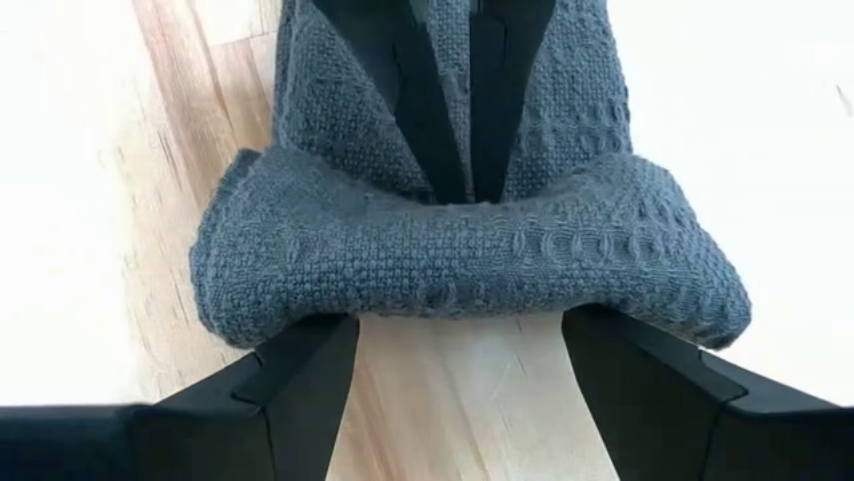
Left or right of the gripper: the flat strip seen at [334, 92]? left
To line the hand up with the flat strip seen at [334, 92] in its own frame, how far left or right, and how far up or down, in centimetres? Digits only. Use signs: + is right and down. [-3.4, -5.3]
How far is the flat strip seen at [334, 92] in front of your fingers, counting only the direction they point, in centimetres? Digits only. 2.0
